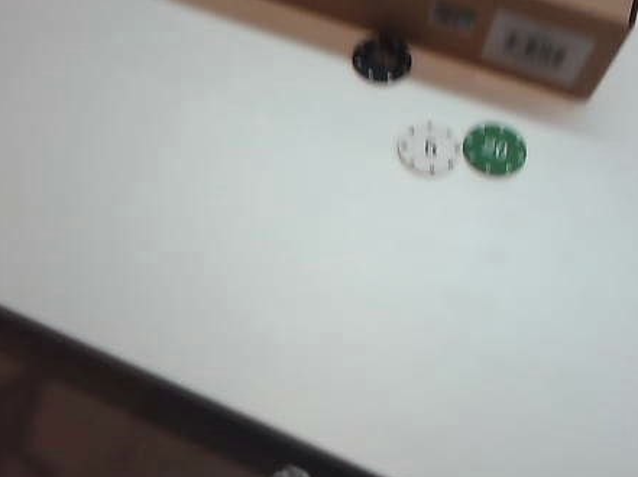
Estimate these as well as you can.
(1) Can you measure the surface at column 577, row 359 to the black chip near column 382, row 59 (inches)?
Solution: 8.6 in
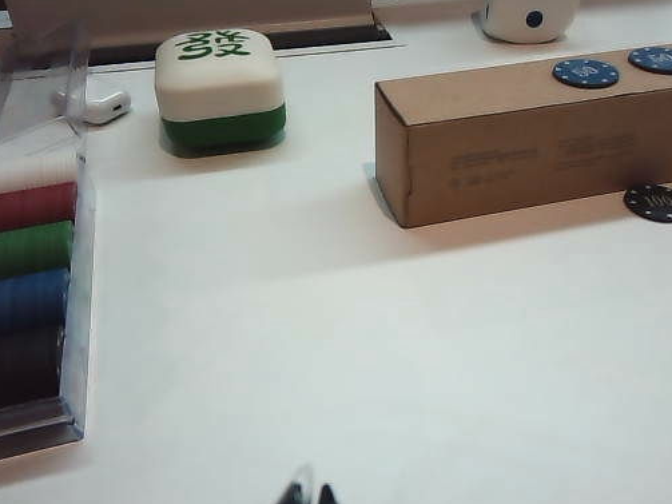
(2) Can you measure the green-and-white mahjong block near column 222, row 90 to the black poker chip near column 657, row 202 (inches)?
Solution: 11.4 in
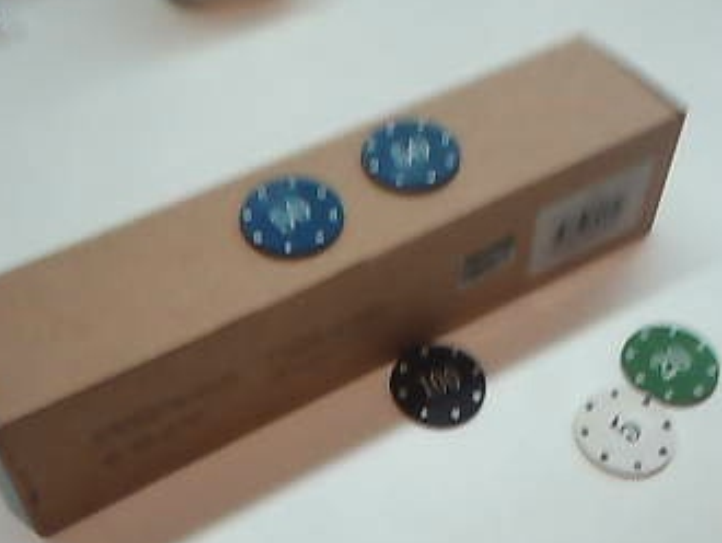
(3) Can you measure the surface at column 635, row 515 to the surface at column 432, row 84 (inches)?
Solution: 10.0 in
